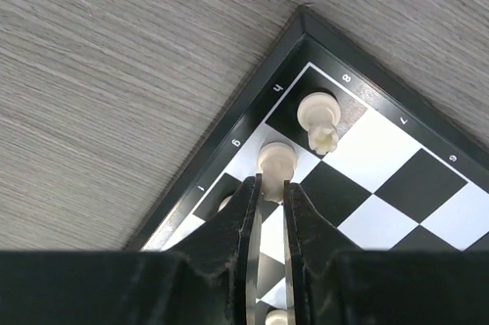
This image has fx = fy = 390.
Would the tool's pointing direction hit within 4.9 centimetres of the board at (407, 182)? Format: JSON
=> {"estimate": false}
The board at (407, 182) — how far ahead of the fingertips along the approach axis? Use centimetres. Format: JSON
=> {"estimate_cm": 1.8}
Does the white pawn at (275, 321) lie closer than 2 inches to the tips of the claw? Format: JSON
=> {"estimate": false}
